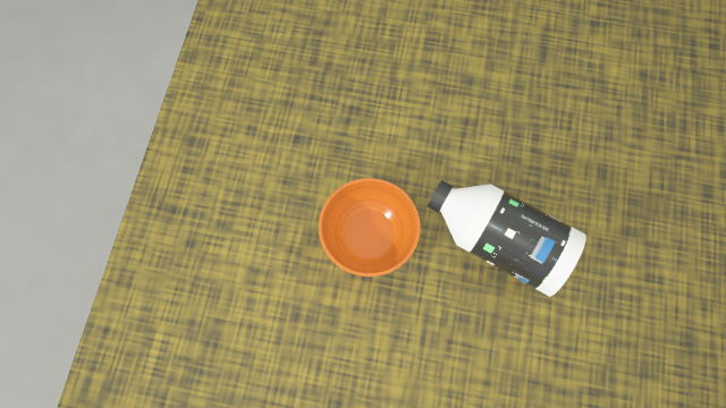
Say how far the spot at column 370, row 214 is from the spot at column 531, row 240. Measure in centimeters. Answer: 16.2
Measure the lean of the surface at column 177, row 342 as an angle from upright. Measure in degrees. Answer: 90
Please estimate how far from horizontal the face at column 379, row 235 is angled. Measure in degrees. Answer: 0
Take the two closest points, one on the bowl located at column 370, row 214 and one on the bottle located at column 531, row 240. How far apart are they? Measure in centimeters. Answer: 1.1
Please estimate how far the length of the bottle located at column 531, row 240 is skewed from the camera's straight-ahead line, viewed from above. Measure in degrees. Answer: 58
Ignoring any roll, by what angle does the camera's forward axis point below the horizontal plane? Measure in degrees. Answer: 72
